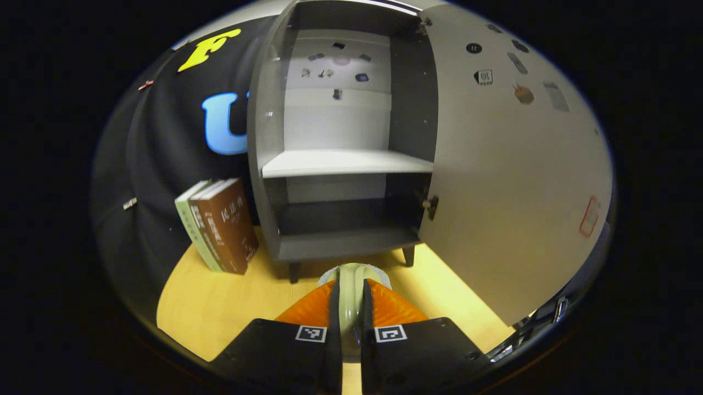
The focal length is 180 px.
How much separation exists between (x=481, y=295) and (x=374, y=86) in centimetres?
72.0

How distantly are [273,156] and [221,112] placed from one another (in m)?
0.44

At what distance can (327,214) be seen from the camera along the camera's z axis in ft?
1.65

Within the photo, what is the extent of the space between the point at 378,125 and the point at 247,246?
0.63 meters

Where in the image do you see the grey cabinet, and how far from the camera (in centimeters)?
(341,164), 30.8 centimeters

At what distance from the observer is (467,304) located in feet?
0.98

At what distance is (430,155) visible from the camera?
38.0 centimetres

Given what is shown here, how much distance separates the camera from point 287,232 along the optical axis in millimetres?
407

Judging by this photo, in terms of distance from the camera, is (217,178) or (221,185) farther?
(217,178)

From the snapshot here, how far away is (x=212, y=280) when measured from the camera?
346mm

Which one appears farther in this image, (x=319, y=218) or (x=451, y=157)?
(x=319, y=218)

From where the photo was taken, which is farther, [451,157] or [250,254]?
[250,254]

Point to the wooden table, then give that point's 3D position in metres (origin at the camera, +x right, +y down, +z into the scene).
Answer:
(219, 302), at (-0.337, 0.300, 0.285)

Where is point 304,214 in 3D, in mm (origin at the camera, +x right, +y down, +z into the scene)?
(-132, 48, 497)

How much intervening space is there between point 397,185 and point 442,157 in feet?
0.72

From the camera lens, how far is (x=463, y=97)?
220 mm

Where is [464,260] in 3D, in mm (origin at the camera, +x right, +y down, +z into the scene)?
(210, 127, 256)

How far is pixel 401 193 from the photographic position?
0.50 m

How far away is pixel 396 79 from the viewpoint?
45.5cm
